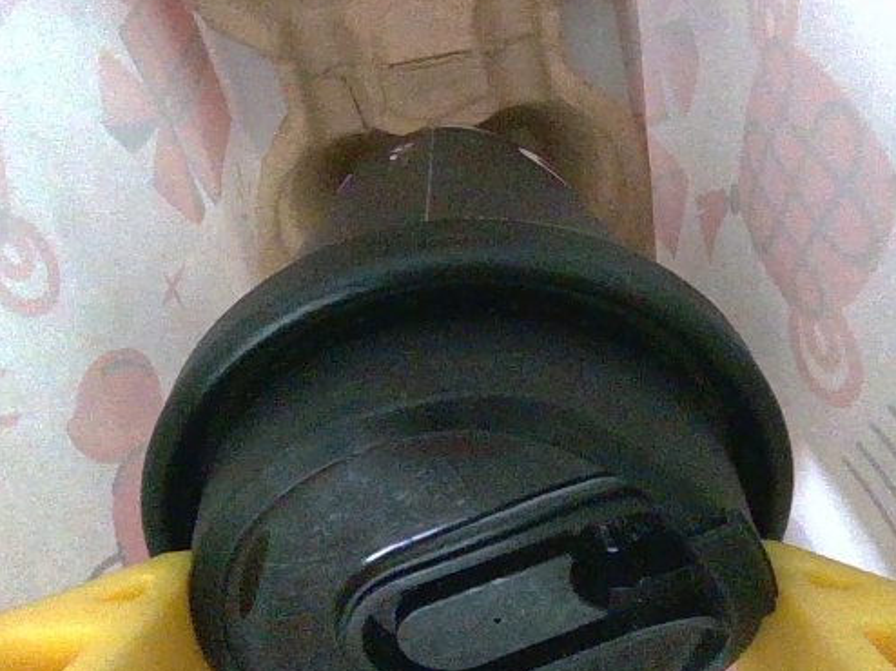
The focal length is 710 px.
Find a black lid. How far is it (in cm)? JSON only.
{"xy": [468, 465], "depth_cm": 7.1}
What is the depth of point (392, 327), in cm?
7.7
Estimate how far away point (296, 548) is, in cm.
7.6
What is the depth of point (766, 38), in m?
0.104
